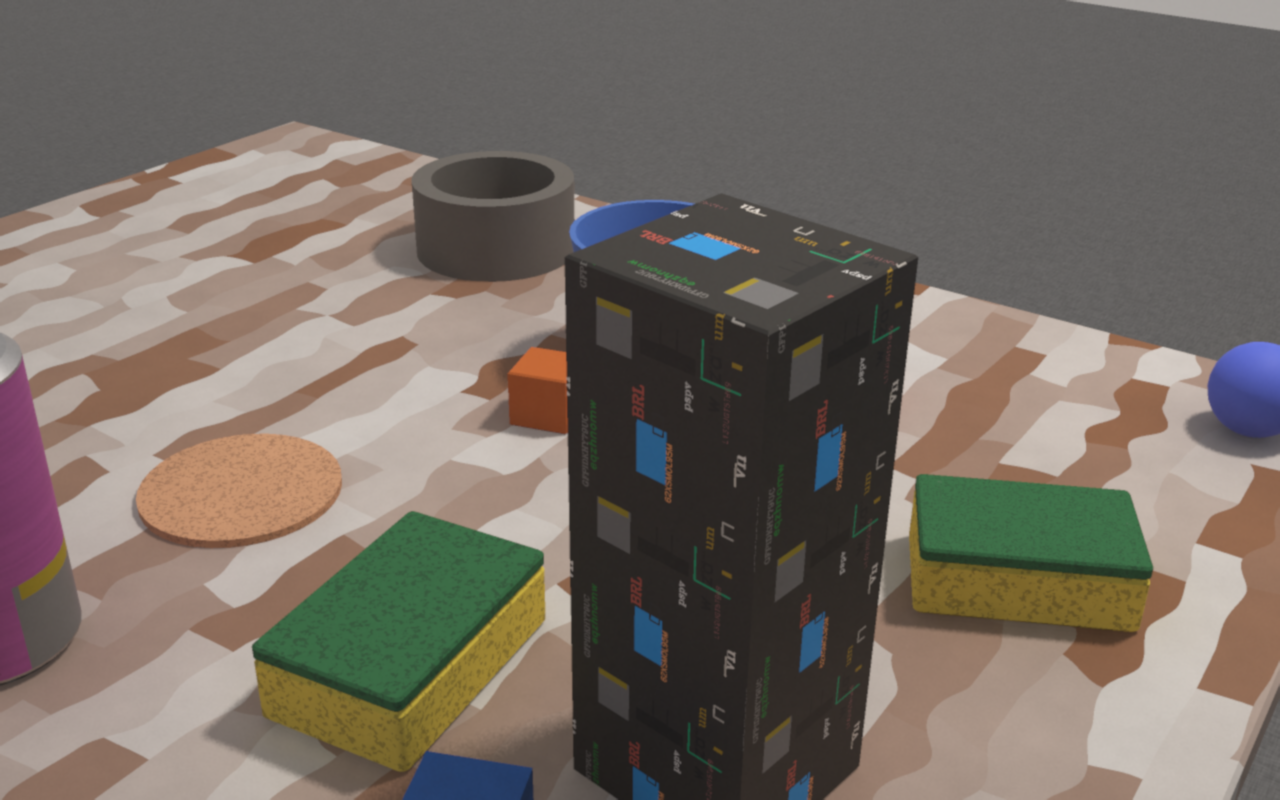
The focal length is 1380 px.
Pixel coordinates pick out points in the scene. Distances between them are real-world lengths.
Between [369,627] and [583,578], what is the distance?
10.0 centimetres

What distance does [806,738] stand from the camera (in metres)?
0.435

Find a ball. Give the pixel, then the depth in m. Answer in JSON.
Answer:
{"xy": [1247, 389], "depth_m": 0.651}

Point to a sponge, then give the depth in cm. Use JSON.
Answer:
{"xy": [401, 638], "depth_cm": 48.1}

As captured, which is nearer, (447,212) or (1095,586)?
(1095,586)

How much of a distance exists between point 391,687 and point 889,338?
0.666 feet

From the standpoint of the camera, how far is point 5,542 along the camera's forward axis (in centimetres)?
48.3

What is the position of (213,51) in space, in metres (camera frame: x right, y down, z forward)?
(-1.271, -1.039, 4.113)

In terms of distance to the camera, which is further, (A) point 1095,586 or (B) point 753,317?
(A) point 1095,586

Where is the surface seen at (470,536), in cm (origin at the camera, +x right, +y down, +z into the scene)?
(-6.6, 5.3, 53.6)

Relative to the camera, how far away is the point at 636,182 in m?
3.161

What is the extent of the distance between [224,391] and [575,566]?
342mm

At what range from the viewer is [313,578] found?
0.567 meters

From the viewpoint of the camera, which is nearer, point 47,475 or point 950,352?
point 47,475

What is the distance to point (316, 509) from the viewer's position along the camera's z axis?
60.4 centimetres

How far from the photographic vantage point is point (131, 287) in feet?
2.680

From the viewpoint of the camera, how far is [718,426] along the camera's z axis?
363 millimetres

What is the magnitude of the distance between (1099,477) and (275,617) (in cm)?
37.4

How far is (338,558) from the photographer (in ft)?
1.901
